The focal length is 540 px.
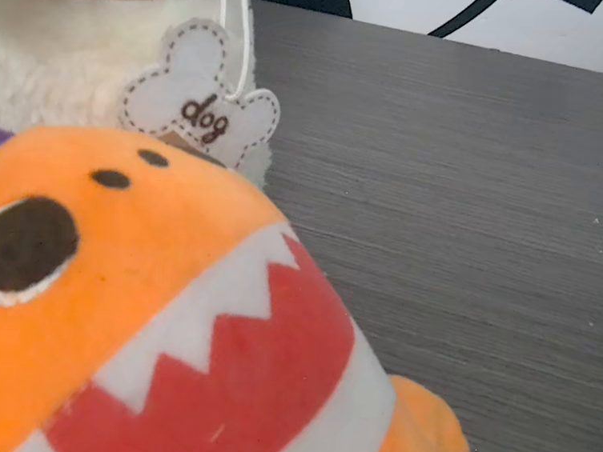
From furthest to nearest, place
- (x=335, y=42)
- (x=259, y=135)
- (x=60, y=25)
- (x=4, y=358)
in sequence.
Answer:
(x=335, y=42)
(x=259, y=135)
(x=60, y=25)
(x=4, y=358)

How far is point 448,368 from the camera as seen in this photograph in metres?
0.20

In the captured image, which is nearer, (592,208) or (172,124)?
(172,124)

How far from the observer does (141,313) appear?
0.275ft

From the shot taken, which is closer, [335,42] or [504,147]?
[504,147]

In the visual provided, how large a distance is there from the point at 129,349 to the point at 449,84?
1.073 ft

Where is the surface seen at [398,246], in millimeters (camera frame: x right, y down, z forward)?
(43, 10, 249)

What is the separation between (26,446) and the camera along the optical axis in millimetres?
74

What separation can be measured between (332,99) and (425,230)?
11.7 centimetres

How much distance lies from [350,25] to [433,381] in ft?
0.97

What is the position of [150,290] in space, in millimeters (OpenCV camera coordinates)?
(-25, 10, 86)

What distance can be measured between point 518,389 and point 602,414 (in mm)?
29

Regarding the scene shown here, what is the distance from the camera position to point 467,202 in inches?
10.91

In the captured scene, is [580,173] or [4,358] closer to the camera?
[4,358]

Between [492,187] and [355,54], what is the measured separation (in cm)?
14.9

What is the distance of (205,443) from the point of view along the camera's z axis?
0.263 feet

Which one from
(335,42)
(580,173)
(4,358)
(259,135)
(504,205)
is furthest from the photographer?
(335,42)

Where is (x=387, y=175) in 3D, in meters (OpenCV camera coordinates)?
(0.044, -0.023, 0.288)

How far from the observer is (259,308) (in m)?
0.09

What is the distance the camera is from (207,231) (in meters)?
0.10

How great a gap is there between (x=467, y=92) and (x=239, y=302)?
30.7 cm

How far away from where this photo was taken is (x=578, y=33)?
1.303ft

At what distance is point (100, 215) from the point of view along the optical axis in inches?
3.70
